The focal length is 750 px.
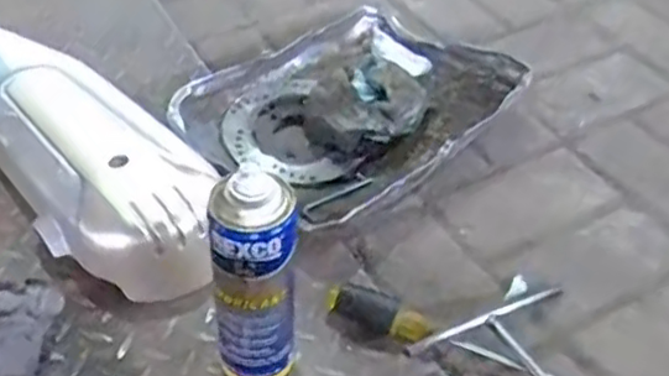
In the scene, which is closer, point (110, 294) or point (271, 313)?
point (271, 313)

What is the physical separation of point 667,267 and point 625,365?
14.9 centimetres

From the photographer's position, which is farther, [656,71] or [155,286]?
[656,71]

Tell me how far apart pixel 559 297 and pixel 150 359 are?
0.391m

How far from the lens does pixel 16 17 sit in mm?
1030

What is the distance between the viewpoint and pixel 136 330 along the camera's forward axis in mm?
682

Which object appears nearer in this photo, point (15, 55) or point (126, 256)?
point (126, 256)

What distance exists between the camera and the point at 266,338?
1.942 ft

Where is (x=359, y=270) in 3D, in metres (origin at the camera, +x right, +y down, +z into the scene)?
(0.025, 0.083, 0.759)

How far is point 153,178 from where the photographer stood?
0.717m

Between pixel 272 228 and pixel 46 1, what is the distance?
68.6 centimetres

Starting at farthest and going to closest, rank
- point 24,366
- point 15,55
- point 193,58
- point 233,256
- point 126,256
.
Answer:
point 193,58, point 15,55, point 126,256, point 233,256, point 24,366

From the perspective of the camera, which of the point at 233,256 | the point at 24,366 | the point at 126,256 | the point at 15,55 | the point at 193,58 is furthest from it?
the point at 193,58

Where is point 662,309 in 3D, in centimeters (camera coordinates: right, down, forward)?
(31.7, 11.8, 73.2)

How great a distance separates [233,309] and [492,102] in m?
0.504

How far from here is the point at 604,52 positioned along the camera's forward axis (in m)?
1.082

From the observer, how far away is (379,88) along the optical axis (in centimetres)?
88.1

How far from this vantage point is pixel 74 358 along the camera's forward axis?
0.658 metres

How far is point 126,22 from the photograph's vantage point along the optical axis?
1.052 m

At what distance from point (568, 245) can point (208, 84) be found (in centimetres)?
43.5

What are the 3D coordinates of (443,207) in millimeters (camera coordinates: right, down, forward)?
(122, 22, 845)

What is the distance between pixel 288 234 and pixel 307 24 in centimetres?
56.4

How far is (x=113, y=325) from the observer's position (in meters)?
0.685
